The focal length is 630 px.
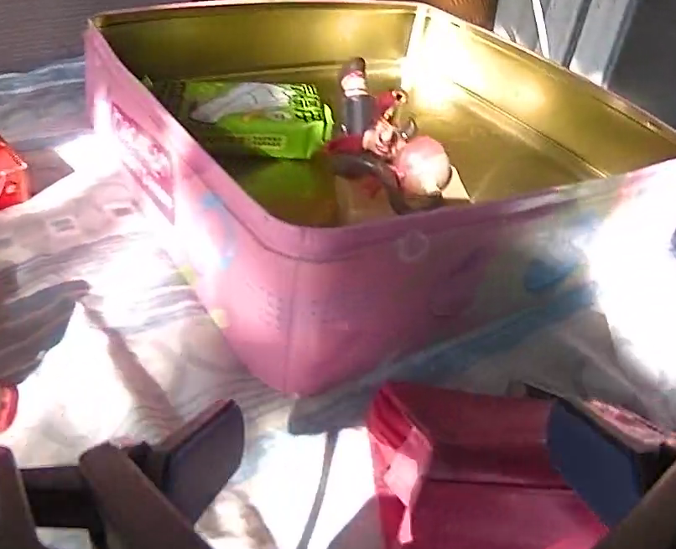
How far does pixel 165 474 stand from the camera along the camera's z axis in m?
0.104

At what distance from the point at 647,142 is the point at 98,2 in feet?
1.322

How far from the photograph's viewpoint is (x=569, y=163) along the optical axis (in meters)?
0.438

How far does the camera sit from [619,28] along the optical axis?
0.566 m

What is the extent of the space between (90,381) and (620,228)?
0.262 m

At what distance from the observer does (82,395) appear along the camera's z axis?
0.683 feet

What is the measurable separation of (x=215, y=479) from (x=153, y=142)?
189 mm

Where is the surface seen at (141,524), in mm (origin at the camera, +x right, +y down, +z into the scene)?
(-27, 33, 76)

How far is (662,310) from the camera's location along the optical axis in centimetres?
30.9

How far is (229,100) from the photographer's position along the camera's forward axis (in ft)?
1.267

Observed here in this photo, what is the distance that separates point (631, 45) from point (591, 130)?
0.239 m

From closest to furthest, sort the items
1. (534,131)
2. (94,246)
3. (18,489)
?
(18,489)
(94,246)
(534,131)

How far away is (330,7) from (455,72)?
0.405ft

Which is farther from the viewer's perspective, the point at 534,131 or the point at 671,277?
the point at 534,131

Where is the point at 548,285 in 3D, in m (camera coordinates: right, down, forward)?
(0.101, 0.006, 0.290)

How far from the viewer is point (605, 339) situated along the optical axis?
28.2cm

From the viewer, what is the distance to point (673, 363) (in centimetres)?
27.6

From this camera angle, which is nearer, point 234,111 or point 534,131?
point 234,111

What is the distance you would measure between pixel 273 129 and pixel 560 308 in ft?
0.648

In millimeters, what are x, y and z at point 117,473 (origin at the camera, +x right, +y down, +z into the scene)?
(-34, 30, 88)

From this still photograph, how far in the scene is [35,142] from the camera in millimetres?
361

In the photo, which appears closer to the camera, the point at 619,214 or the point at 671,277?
the point at 619,214

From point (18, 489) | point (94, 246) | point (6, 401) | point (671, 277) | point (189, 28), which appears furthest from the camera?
point (189, 28)
